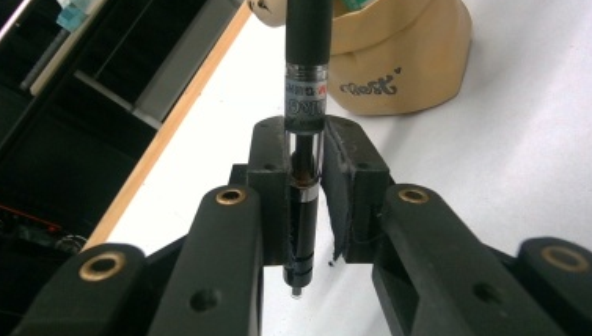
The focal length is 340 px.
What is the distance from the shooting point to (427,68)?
0.165 metres

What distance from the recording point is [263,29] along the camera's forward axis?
0.371 metres

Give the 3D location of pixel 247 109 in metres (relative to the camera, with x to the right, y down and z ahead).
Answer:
(-0.045, -0.054, 0.312)

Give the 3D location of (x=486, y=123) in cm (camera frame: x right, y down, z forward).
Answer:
(9.2, -2.2, 16.8)

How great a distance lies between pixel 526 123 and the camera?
6.13 inches

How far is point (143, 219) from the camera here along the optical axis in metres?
0.334

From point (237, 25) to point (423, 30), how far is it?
368 mm

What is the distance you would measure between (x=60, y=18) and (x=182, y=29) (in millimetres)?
629

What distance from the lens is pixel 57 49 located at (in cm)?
113.8

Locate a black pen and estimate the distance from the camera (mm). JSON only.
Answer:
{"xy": [306, 80], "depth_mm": 92}

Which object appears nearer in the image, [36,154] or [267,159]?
[267,159]

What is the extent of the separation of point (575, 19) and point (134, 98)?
1.640 m

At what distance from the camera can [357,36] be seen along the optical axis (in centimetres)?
15.2

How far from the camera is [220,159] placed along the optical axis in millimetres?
299

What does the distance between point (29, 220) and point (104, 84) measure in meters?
0.762

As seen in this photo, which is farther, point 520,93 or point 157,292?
point 520,93

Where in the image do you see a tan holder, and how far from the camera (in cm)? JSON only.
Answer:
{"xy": [415, 51], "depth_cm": 15.7}

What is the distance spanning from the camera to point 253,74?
0.336 m

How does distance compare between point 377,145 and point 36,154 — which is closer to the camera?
point 377,145
